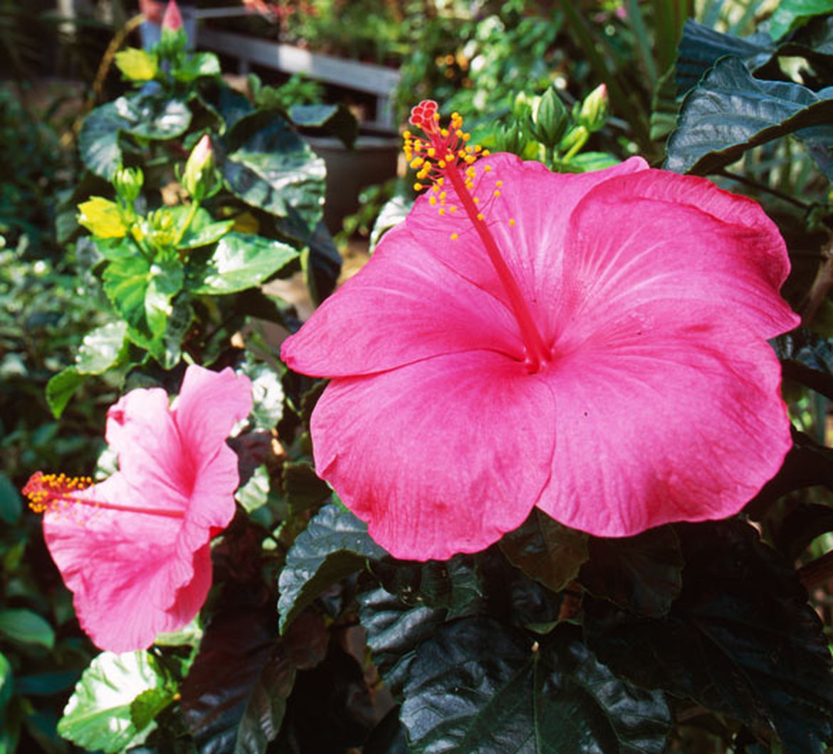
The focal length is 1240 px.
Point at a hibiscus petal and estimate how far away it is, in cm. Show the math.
Pixel: (663, 420)
Opposite edges: (540, 505), (770, 351)
Apparent span = √((770 − 540)² + (505 − 351)²) = 277 px
Actual span ≈ 7.4 cm
Distance from the camera = focal length × actual span / apparent span = 1240 × 7.4 / 277 = 33.1 cm
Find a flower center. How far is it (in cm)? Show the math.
Pixel: (461, 180)
Opposite edges: (419, 105), (544, 362)
Apparent span = √((544 − 419)² + (362 − 105)²) = 286 px
Actual span ≈ 8.9 cm
Distance from the camera = focal length × actual span / apparent span = 1240 × 8.9 / 286 = 38.6 cm
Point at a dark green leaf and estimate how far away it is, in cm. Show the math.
Pixel: (523, 696)
Opposite edges: (408, 681), (668, 718)
Apparent span = √((668 − 408)² + (718 − 681)²) = 263 px
Actual span ≈ 8.4 cm
Distance from the camera = focal length × actual span / apparent span = 1240 × 8.4 / 263 = 39.6 cm
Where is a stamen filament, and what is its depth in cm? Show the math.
Pixel: (505, 277)
Opposite edges: (451, 165), (543, 363)
Apparent span = √((543 − 451)² + (363 − 165)²) = 218 px
Actual span ≈ 6.7 cm
Distance from the camera = focal length × actual span / apparent span = 1240 × 6.7 / 218 = 38.1 cm
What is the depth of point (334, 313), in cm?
38.3
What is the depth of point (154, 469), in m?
0.47
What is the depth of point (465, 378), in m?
0.36
